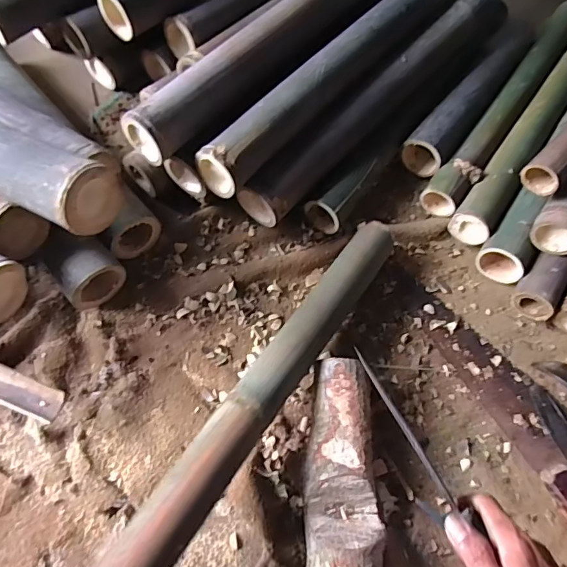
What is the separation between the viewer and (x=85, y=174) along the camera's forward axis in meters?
0.45

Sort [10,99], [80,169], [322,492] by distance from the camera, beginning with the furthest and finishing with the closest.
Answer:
[10,99], [322,492], [80,169]

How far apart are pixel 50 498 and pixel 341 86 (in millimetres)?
644

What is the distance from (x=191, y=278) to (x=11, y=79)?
430 mm

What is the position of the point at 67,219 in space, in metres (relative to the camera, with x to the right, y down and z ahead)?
(-0.208, -0.062, 0.451)

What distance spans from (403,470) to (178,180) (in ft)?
1.65

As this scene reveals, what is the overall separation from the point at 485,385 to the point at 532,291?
0.14 m

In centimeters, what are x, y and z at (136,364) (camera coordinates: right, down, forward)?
(-19.0, 10.4, 61.1)

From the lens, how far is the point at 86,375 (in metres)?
0.60

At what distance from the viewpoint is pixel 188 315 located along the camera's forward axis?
64.7 cm

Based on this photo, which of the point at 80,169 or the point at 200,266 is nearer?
the point at 80,169

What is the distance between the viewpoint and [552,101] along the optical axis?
31.75 inches

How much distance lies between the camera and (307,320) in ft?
1.87

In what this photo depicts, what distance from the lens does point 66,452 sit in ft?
1.83

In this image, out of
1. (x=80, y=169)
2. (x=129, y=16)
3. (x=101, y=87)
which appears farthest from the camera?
(x=101, y=87)

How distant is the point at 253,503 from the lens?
536 mm

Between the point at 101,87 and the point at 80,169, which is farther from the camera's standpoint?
the point at 101,87

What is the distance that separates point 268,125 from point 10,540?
1.874 ft

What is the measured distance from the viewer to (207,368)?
2.017ft

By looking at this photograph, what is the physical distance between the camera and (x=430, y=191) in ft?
2.35

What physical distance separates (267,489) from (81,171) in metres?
0.41

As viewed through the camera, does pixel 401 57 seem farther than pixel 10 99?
Yes

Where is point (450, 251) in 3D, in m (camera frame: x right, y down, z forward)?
(0.264, -0.050, 0.727)
